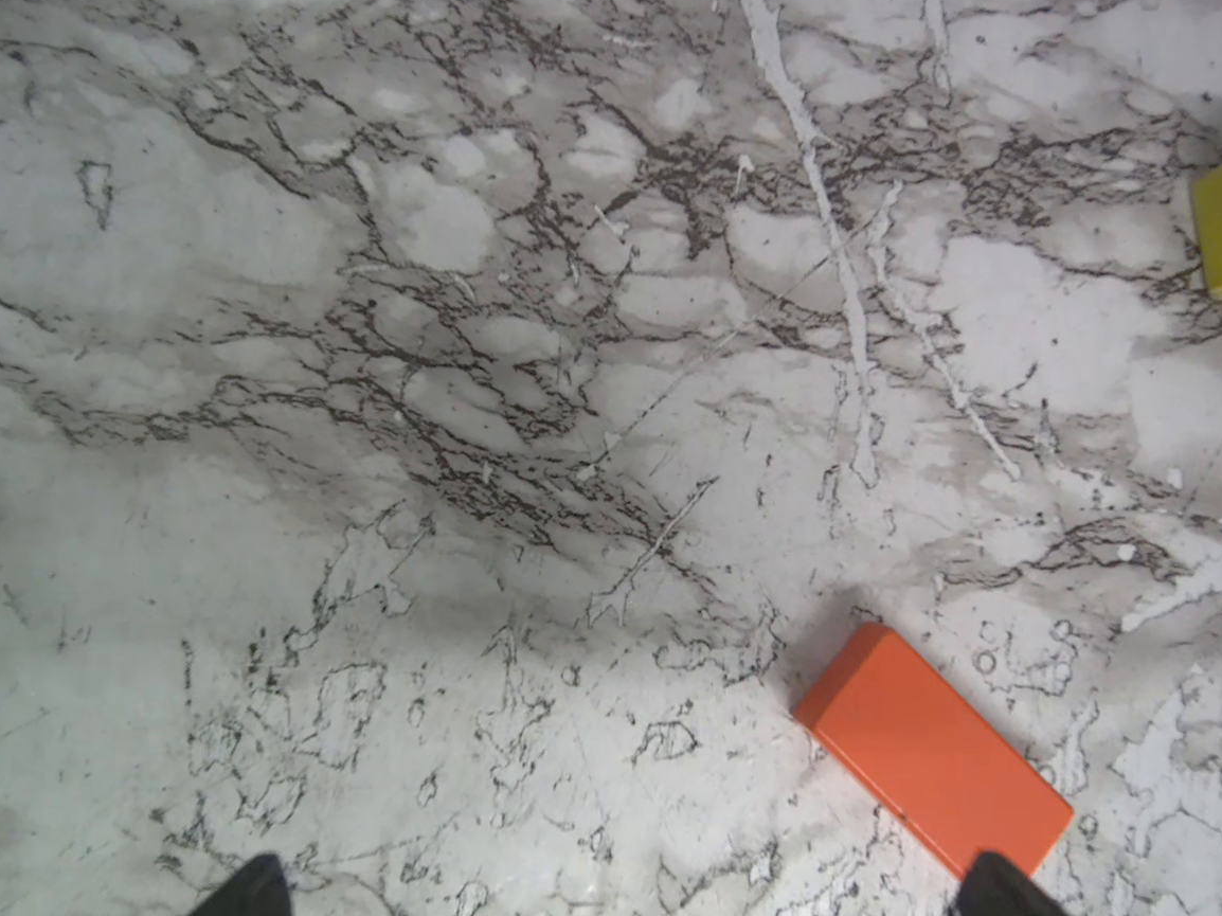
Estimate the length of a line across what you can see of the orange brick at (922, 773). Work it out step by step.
Physical size ≈ 3.0 cm
Opposite edges: (888, 809), (979, 716)
Size in the image = sqrt((979 - 888)^2 + (809 - 716)^2) = 130 px
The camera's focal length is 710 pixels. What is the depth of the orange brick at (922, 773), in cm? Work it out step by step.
Depth = focal length * physical size / size in the image = 710 * 3.0 / 130 = 16.4 cm
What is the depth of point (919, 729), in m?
0.17
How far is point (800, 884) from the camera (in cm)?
17.6
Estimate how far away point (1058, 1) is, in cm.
19.8
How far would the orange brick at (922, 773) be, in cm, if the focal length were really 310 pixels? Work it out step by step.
Depth = focal length * physical size / size in the image = 310 * 3.0 / 130 = 7.2 cm
